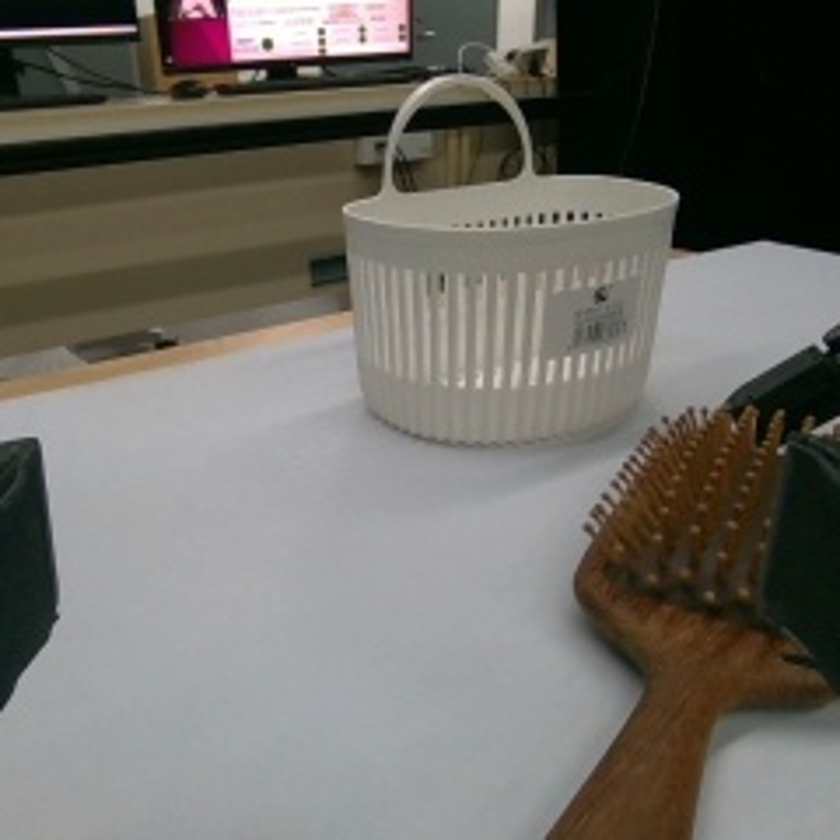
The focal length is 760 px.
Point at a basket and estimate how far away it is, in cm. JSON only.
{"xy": [509, 271], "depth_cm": 30.7}
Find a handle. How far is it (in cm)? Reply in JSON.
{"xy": [456, 78], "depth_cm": 37.9}
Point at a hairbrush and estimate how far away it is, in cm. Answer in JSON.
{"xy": [684, 516], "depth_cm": 23.3}
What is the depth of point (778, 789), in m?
0.18
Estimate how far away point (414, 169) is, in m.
1.66
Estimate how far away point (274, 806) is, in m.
0.18
